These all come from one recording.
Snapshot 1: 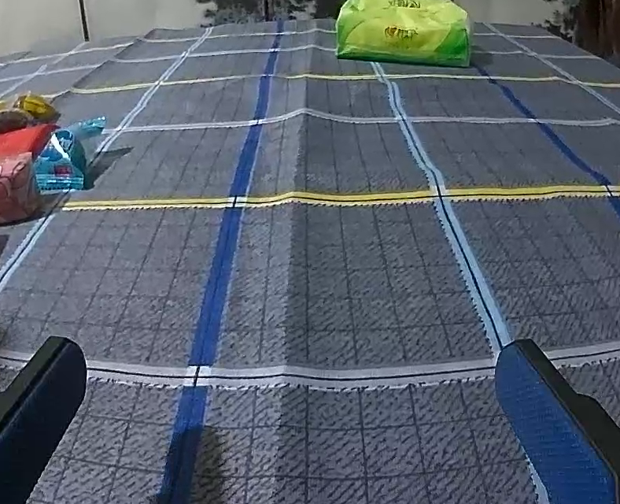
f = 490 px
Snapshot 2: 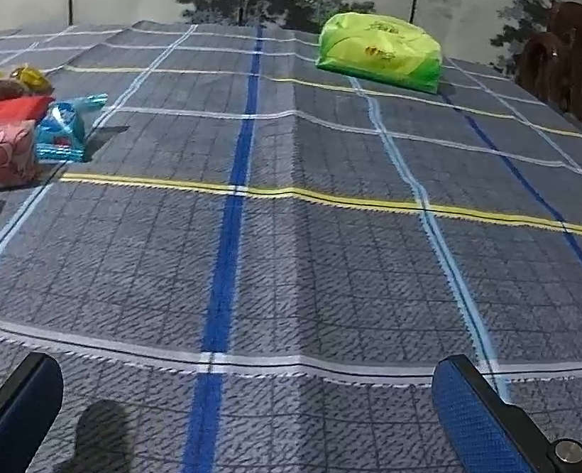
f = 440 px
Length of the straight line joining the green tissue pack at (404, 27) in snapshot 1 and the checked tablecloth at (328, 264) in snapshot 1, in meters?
That's roughly 0.324 m.

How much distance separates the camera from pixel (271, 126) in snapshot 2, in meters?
The depth is 0.302 m.

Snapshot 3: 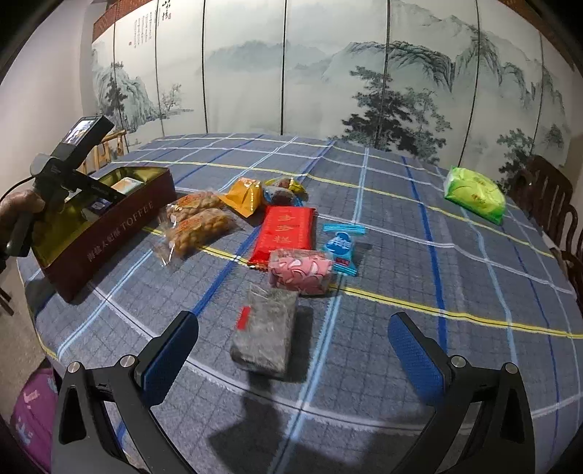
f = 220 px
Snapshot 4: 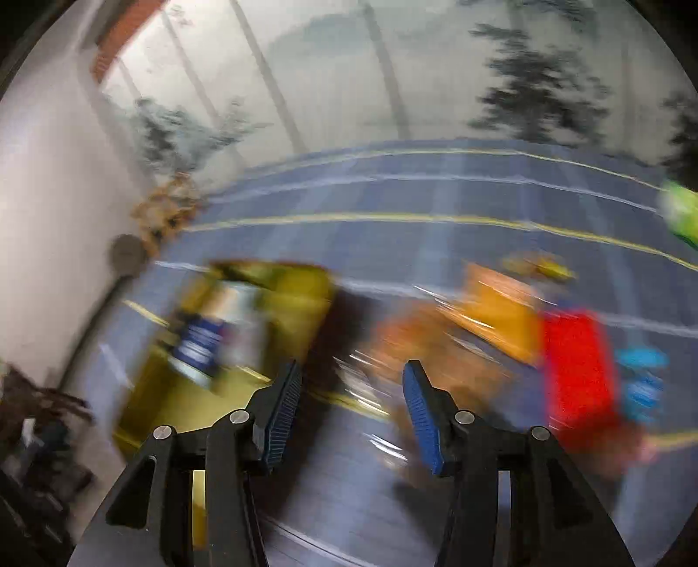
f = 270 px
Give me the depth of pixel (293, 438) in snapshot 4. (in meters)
The depth is 0.177 m.

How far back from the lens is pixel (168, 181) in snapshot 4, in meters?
1.583 m, roughly.

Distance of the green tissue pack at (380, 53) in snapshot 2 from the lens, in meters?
About 0.425 m from the camera.

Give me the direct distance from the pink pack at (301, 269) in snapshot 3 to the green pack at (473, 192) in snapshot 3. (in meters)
0.375 m or so.

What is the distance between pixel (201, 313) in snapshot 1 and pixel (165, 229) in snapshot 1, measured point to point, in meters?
It's about 0.063 m.

